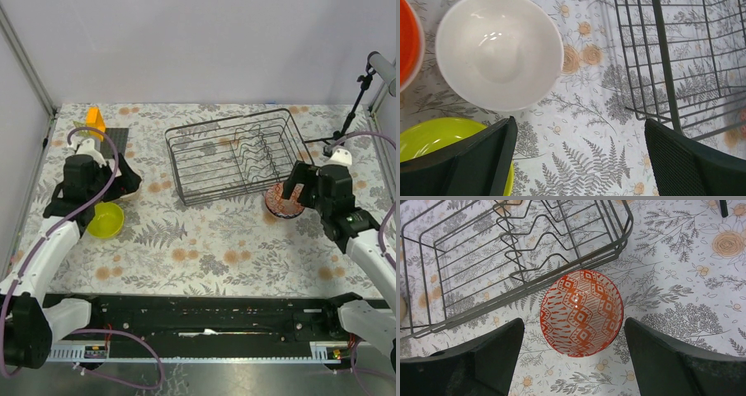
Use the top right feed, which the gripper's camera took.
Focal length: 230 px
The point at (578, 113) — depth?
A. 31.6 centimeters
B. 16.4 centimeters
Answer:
A
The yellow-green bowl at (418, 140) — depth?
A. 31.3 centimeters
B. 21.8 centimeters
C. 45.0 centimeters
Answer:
B
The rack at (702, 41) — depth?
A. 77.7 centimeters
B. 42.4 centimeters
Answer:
B
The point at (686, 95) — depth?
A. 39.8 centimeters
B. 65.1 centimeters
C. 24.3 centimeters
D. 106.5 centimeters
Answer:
A
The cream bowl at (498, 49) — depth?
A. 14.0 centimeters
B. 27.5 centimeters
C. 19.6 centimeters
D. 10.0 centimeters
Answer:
B
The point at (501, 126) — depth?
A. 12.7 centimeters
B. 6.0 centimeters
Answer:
A
